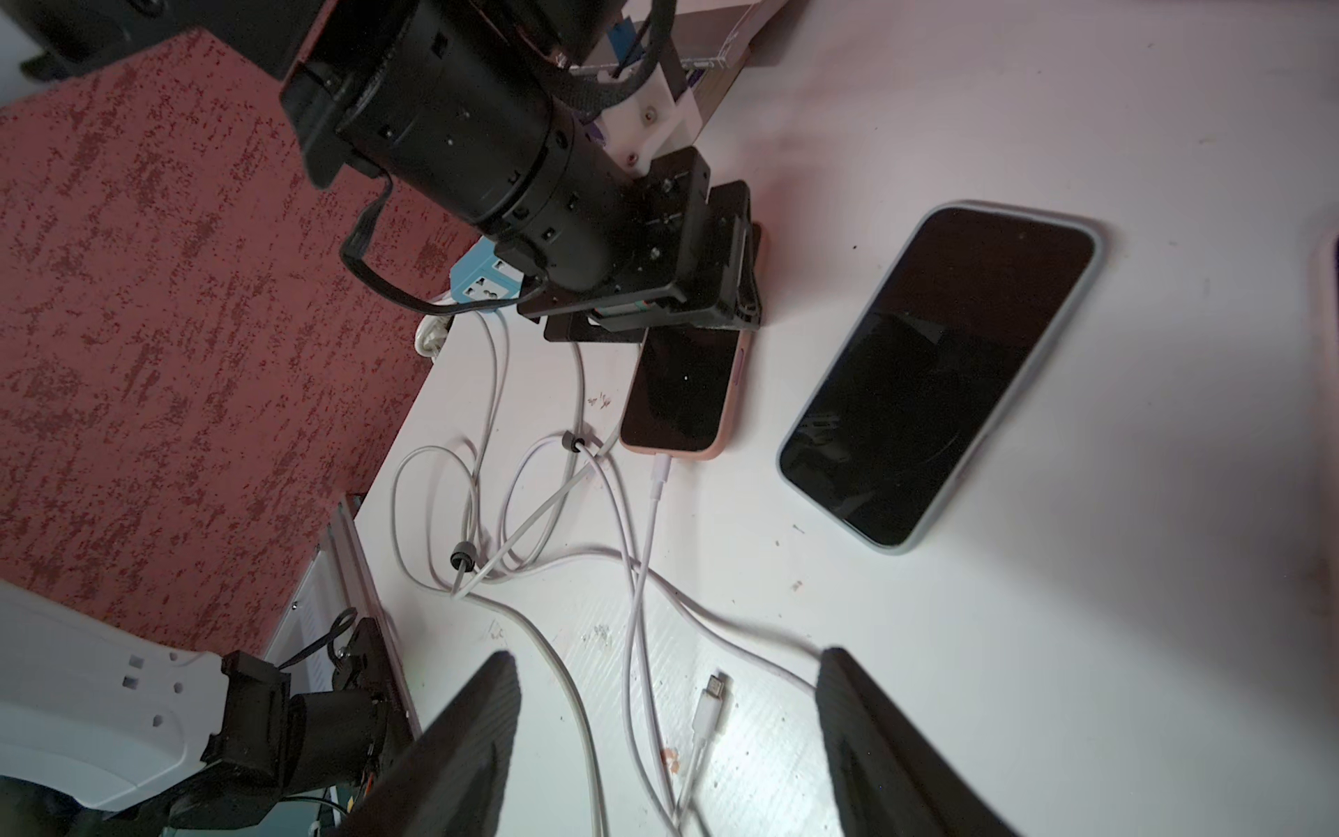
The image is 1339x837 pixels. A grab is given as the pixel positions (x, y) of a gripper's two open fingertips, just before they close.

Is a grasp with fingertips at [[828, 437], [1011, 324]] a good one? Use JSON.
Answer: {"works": false, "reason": "too_narrow"}

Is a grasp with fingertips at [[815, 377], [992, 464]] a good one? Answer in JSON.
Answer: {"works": true}

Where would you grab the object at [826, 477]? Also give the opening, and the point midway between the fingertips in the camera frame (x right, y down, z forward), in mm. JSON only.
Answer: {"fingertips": [[841, 334], [1027, 414]], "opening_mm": 90, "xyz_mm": [124, -19, 223]}

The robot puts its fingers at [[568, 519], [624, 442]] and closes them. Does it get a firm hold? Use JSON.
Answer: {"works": false, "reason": "slips"}

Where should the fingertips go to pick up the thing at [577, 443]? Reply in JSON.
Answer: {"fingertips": [[610, 560], [675, 476]]}

